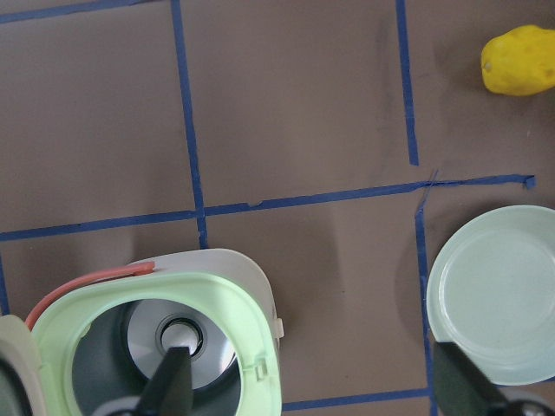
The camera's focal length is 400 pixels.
How far does the spot at pixel (114, 258) lie from the point of view of this shot, in centimeters? -> 45.8 cm.
How much distance separates the camera from the spot at pixel (346, 265), in centimeters? -> 45.6 cm.
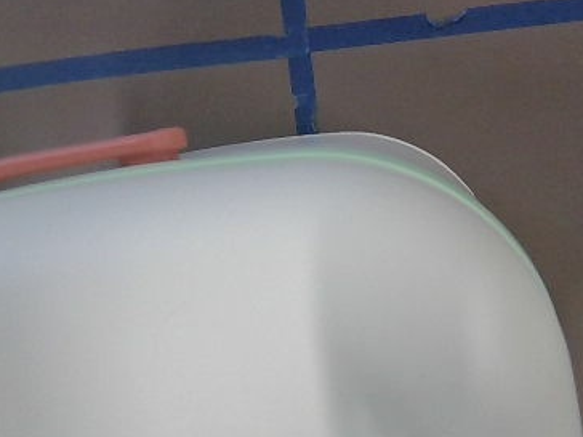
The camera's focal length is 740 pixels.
How far does the spot at pixel (162, 386) lie from the point of view of this shot, in centimeters? -> 15.5 cm.
How much distance separates the camera from the spot at pixel (575, 416), in centimeters? -> 15.7 cm.
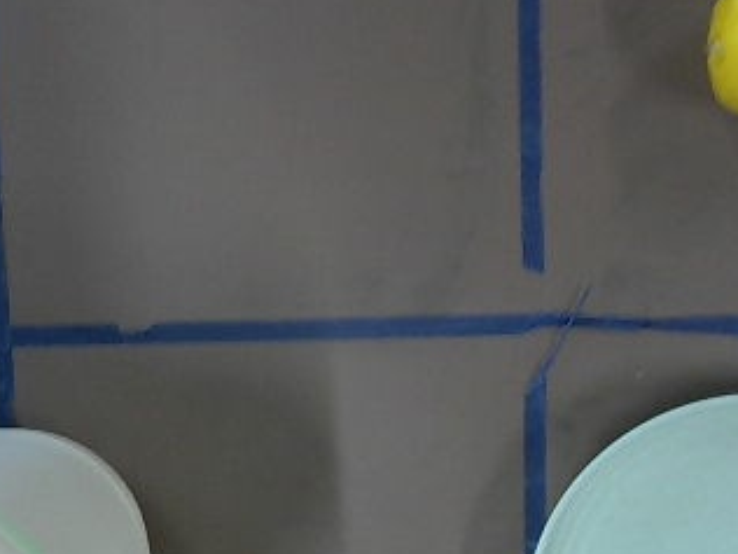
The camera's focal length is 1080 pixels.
How far does the spot at pixel (377, 485) lie from the point of view of this shot, in centimeters? -> 49.4 cm.
How much distance separates the camera from the spot at pixel (68, 527), in centimeters? -> 38.4 cm.
